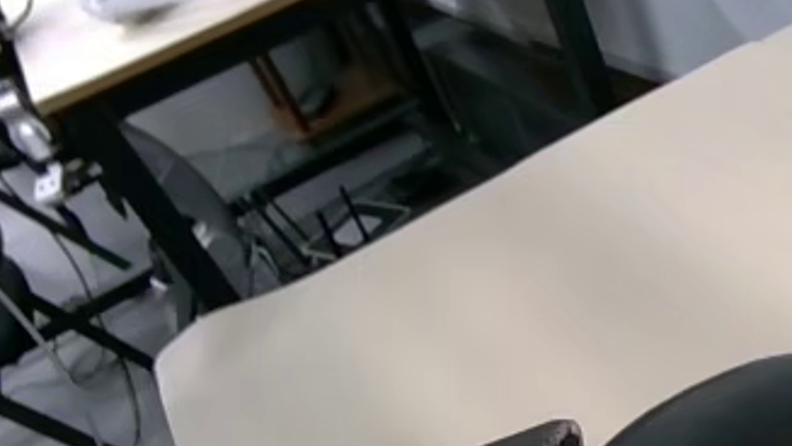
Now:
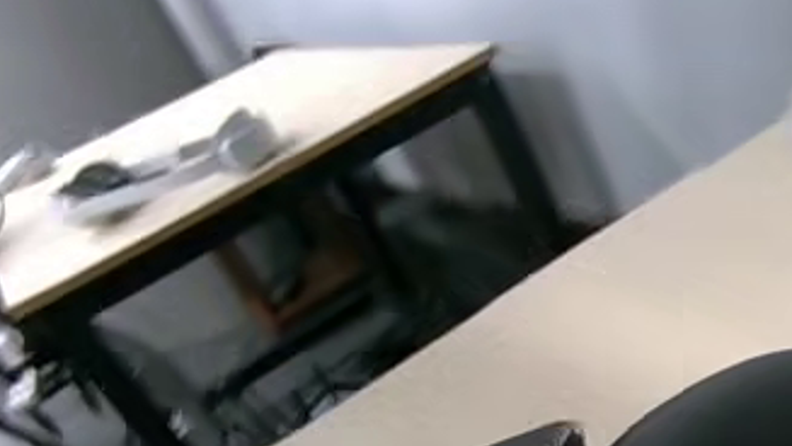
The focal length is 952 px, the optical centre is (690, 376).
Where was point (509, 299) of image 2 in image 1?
[541, 159]
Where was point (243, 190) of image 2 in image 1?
[276, 3]
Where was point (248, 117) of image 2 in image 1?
out of view
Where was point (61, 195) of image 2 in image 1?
out of view
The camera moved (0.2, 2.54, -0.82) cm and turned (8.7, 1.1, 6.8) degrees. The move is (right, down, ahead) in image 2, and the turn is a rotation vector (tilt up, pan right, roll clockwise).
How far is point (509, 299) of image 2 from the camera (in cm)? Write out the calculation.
Match in image 1: (541, 159)
Lens distortion: small
Without the rotation = (541, 159) rotated by (-8.7, -1.1, -6.8) degrees = (510, 326)
Shift in y = 326 − 299 = 27 px
Pixels from centre = 326 − 376 = -50 px
Depth = (focal length × move down − pixels from centre × move ahead) / shift = (952 × 2.54 − (-50) × (-0.82)) / 27 = (2418.08 − 41) / 27 = 2377.08 / 27 = 88.0 cm
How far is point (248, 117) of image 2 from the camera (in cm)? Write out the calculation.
Match in image 1: out of view, so can't triangulate
Depth by eye ≈ 139.5 cm
